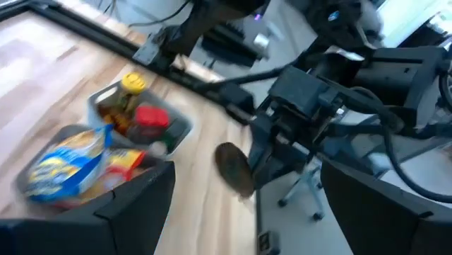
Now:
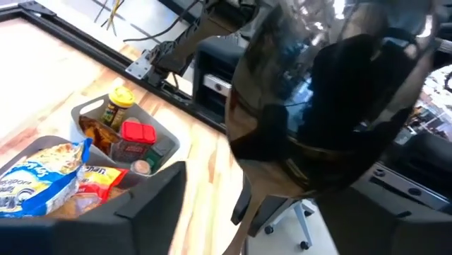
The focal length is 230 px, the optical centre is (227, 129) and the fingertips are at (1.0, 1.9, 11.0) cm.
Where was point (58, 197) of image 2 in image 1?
[88, 179]
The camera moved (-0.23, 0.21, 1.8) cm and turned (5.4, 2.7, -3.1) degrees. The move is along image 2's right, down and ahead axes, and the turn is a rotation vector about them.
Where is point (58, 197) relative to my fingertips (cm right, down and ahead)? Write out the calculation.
Match in image 1: (88, 179)
Lens distortion: small
With the camera's turn undone = (88, 179) rotated by (-5.4, -2.7, 3.1) degrees = (66, 196)
Disparity in x = 66 - 58 = 8 px, too small to triangulate
Depth ≈ 26.5 cm
Right of the camera ≈ -19.9 cm
Down from the camera ≈ 8.0 cm
From the fingertips = (right, down, depth) - fingertips = (-19.9, 8.0, 26.5) - (1.0, 1.9, 11.0) = (-20.9, 6.1, 15.5) cm
Is that point where the fingertips would close? no
